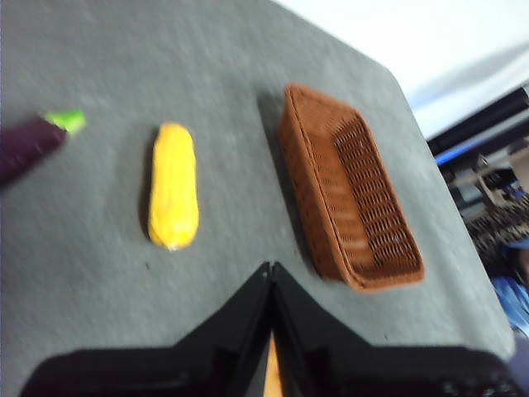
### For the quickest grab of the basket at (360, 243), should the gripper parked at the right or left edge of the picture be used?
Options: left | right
right

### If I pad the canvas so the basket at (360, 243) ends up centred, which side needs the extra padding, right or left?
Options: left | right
right

